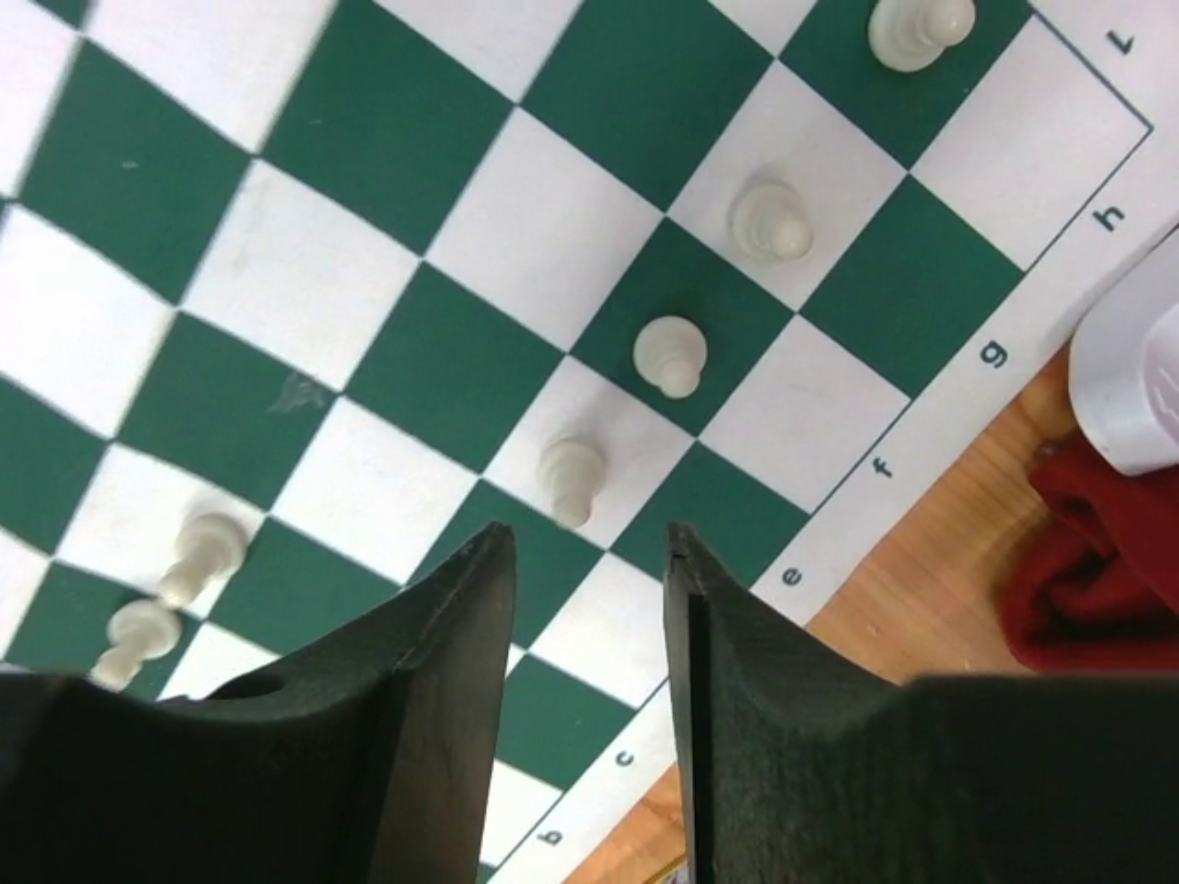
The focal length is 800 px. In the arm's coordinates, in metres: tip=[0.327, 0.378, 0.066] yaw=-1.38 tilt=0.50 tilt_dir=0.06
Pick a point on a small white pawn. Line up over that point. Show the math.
Small white pawn: at (570, 461)
Where the gripper would land: (583, 466)
Error right in the picture: about -0.003 m
Error up in the picture: about 0.001 m
Picture right, in the arm's axes = (cos(yaw), sin(yaw)) = (cos(-1.38), sin(-1.38)) = (0.190, -0.982)
Picture up, in the arm's axes = (-sin(yaw), cos(yaw)) = (0.982, 0.190)
Move = error right * picture right + error up * picture up = -0.003 * (0.190, -0.982) + 0.001 * (0.982, 0.190) = (0.000, 0.003) m
Goal = tip + move = (0.327, 0.378) + (0.000, 0.003) = (0.327, 0.381) m
Length of the move = sqrt(0.000^2 + 0.003^2) = 0.003 m
Lined up already (within 0.02 m)? 0.003 < 0.02, so yes
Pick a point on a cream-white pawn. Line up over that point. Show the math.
Cream-white pawn: at (210, 542)
Where the gripper would land: (583, 466)
Error right in the picture: about -0.089 m
Error up in the picture: about -0.019 m
Picture right, in the arm's axes = (cos(yaw), sin(yaw)) = (cos(-1.38), sin(-1.38)) = (0.190, -0.982)
Picture up, in the arm's axes = (-sin(yaw), cos(yaw)) = (0.982, 0.190)
Move = error right * picture right + error up * picture up = -0.089 * (0.190, -0.982) + (-0.019) * (0.982, 0.190) = (-0.036, 0.084) m
Goal = tip + move = (0.327, 0.378) + (-0.036, 0.084) = (0.291, 0.462) m
Length of the move = sqrt((-0.036)^2 + 0.084^2) = 0.091 m
Lined up already (within 0.02 m)? 0.091 >= 0.02, so no
